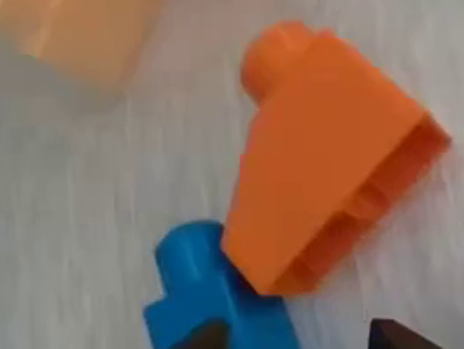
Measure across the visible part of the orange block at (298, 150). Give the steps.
Actual size ≈ 5.8 cm
Opposite edges: (225, 228), (377, 68)
Size in the image = sqrt((377 - 225)^2 + (228 - 68)^2) = 221 px
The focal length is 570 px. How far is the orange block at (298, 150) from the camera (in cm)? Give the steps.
Depth = focal length * actual size / size in the image = 570 * 5.8 / 221 = 15.0 cm
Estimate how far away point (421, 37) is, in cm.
16.7
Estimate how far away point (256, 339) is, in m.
0.161
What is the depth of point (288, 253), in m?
0.150
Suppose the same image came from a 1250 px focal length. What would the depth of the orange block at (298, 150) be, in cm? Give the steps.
Depth = focal length * actual size / size in the image = 1250 * 5.8 / 221 = 32.8 cm
